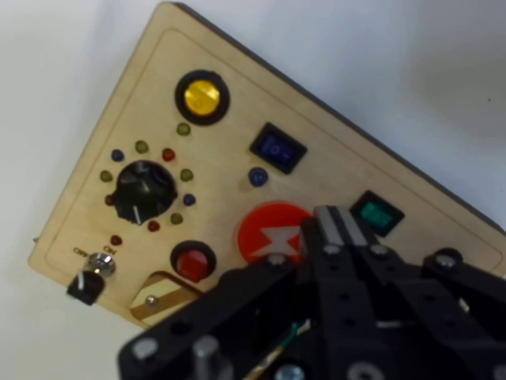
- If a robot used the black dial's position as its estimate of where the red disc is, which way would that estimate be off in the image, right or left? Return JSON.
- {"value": "left"}
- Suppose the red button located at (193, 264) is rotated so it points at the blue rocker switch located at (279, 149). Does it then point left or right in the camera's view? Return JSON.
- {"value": "right"}
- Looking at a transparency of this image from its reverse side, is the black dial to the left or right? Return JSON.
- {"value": "right"}
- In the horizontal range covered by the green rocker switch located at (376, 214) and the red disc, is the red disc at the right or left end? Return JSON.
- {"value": "left"}
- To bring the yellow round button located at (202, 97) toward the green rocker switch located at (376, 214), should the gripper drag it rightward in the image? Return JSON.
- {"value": "yes"}
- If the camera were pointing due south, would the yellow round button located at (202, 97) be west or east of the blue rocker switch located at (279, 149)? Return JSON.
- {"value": "east"}
